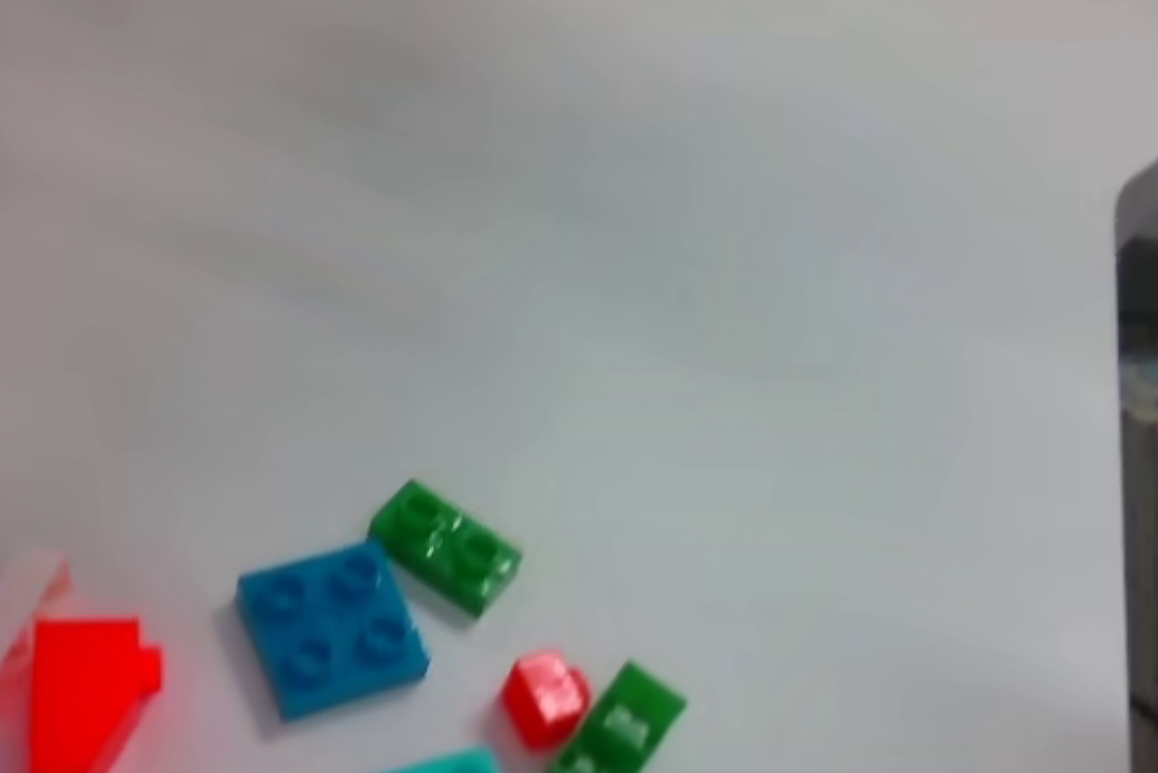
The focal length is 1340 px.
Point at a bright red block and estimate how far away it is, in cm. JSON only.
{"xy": [547, 692], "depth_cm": 27.0}
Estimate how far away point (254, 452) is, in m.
0.302
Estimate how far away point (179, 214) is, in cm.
33.6
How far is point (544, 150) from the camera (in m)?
0.382
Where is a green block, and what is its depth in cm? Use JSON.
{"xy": [425, 534], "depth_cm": 28.9}
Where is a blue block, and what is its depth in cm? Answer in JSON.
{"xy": [326, 619], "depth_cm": 27.2}
